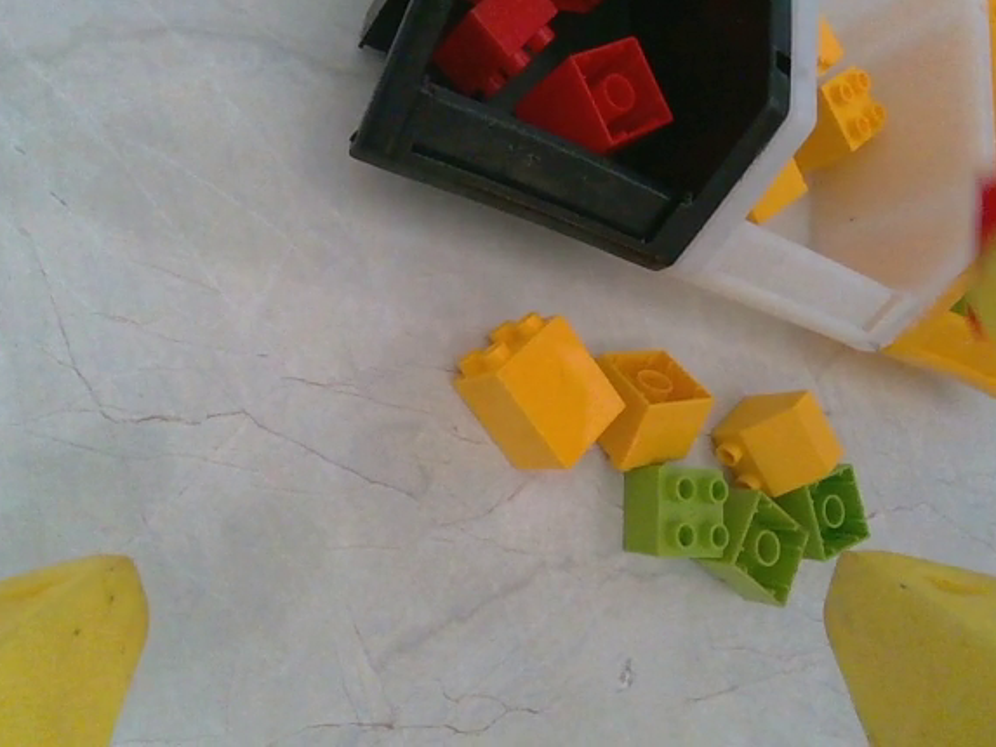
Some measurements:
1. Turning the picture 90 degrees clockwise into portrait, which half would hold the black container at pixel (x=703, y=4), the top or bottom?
bottom
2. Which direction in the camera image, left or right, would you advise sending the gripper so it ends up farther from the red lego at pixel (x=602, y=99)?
left
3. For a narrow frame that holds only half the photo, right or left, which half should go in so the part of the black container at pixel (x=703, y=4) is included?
right
